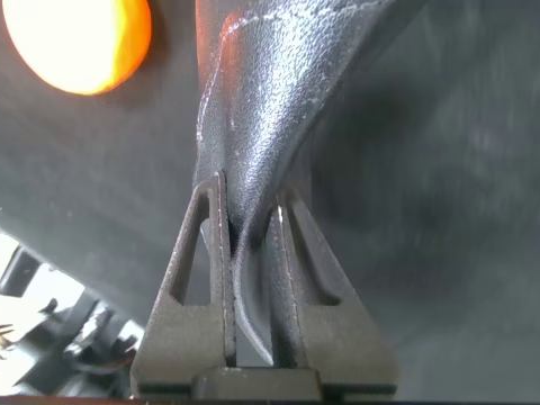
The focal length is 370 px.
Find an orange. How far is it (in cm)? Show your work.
Pixel: (78, 41)
Endpoints: (16, 47), (147, 47)
Size in the image = 147 − 16 = 131 px
True size ≈ 7.0 cm
Depth = focal length × true size / size in the image = 370 × 7.0 / 131 = 19.8 cm
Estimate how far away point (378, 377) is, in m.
0.08
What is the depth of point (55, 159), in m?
0.30
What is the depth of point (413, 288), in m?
0.24
